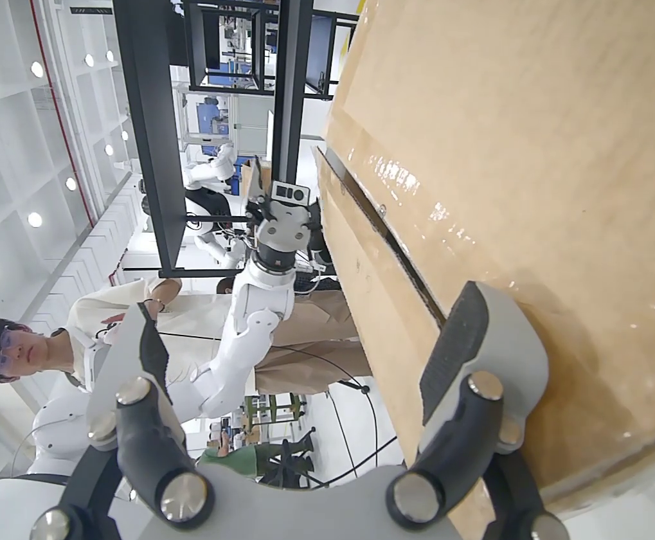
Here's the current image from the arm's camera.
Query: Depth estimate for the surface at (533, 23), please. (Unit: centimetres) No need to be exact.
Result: 9
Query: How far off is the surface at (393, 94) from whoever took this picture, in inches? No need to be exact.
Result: 7
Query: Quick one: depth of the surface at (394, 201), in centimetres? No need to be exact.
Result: 17
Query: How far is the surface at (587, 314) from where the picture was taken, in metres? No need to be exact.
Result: 0.08
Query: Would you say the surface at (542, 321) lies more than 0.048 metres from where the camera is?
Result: Yep.
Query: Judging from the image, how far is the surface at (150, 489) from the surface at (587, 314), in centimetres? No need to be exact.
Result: 11
